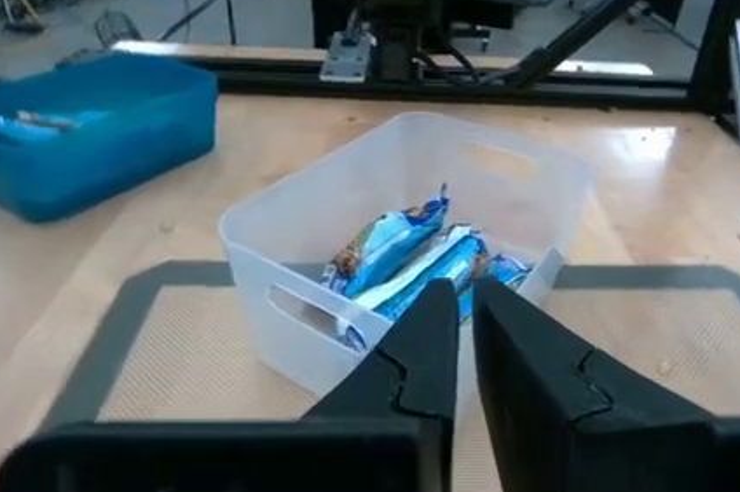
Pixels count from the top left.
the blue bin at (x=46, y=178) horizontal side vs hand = Left.
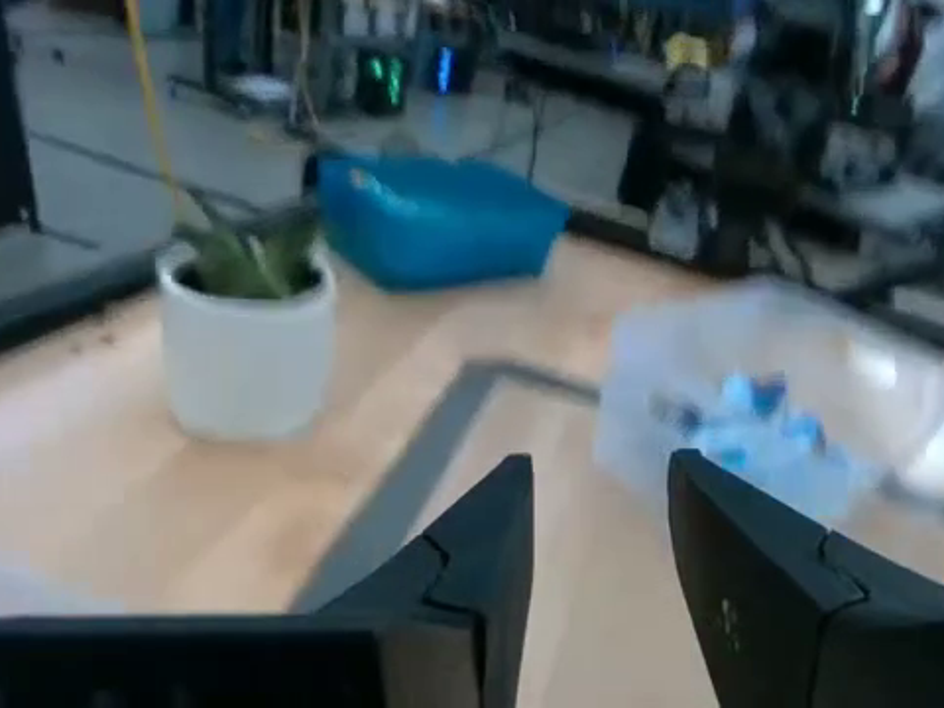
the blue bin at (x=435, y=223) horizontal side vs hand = Left.
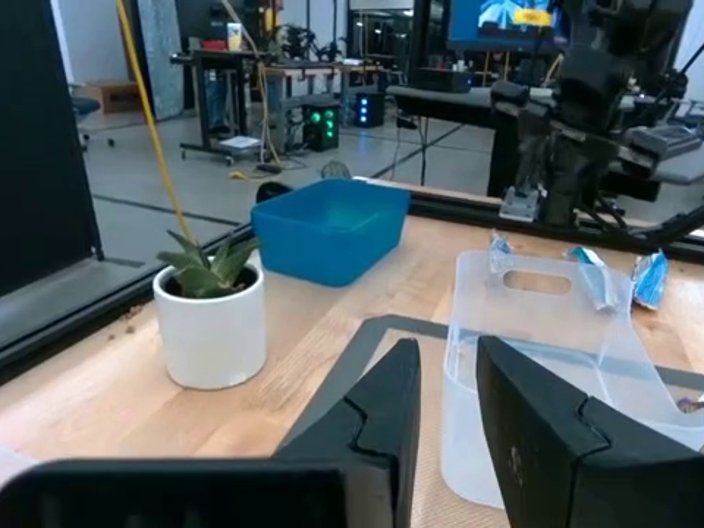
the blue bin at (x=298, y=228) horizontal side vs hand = Left.
